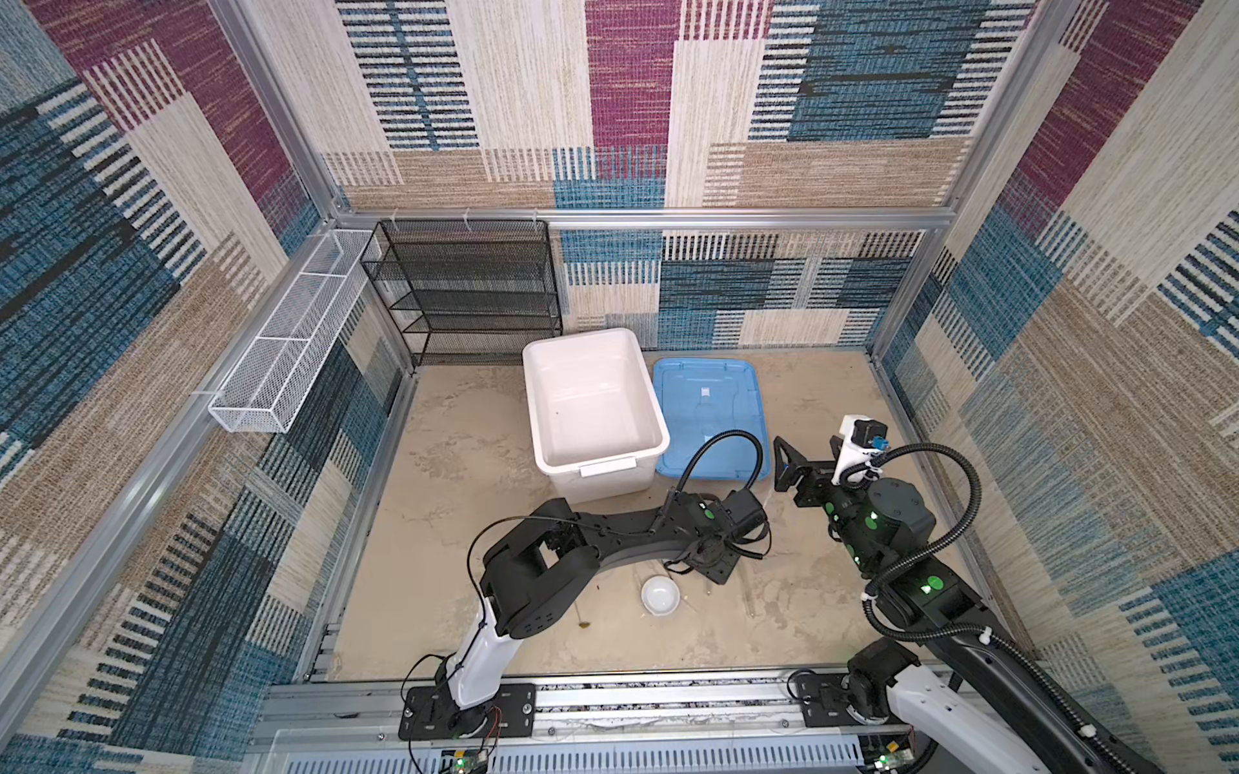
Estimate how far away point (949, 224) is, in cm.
97.8
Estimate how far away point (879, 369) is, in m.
1.28
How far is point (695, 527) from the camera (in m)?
0.62
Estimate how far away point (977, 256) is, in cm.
92.8
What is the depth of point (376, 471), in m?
1.07
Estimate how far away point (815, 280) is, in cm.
113.8
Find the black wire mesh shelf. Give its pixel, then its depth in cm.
(457, 292), 112.3 cm
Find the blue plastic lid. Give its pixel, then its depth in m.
(694, 400), 1.139 m
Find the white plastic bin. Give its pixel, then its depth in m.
(599, 432), 1.070 m
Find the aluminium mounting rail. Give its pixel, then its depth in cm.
(759, 704), 76.1 cm
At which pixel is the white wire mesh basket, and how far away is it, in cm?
(326, 279), 89.7 cm
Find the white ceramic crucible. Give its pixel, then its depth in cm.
(660, 595), 84.4 cm
